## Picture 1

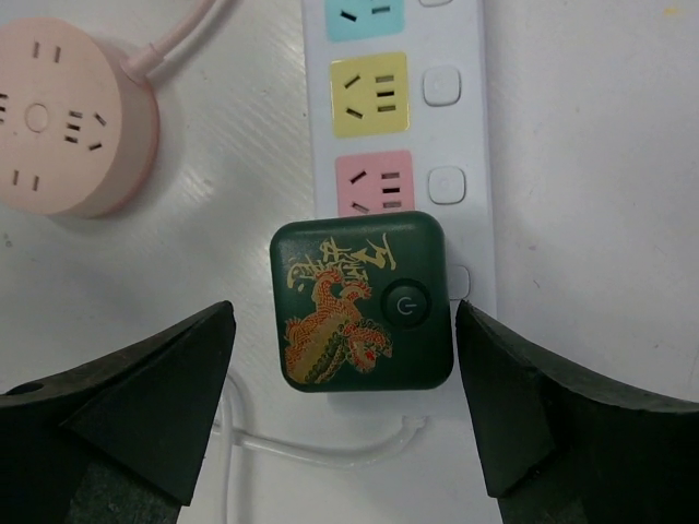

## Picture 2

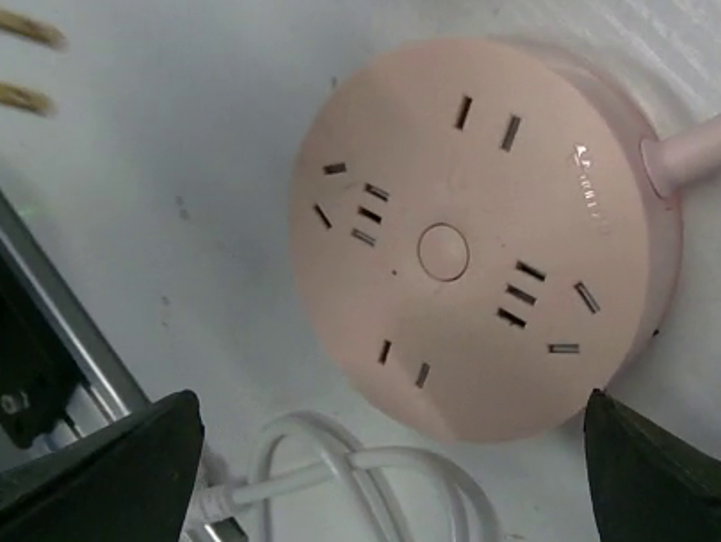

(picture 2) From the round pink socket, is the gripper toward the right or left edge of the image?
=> left
